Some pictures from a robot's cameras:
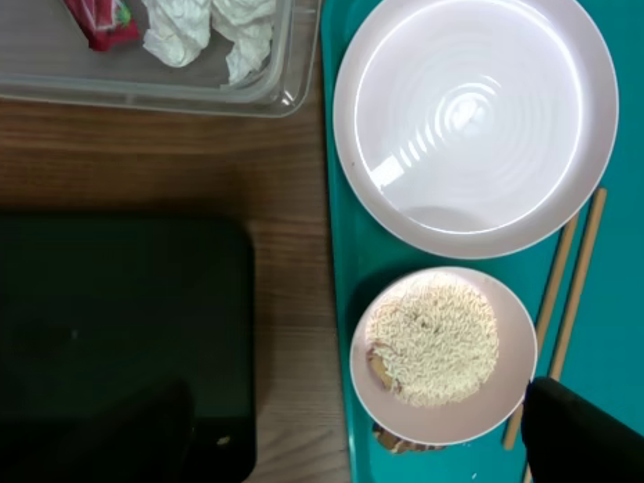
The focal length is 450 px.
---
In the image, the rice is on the right.
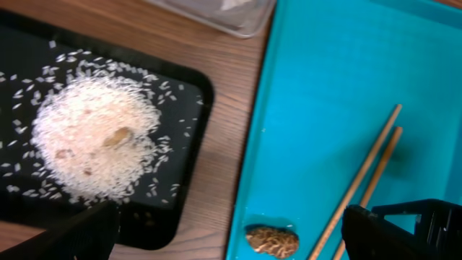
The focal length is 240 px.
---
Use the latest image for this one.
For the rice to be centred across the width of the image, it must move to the right.
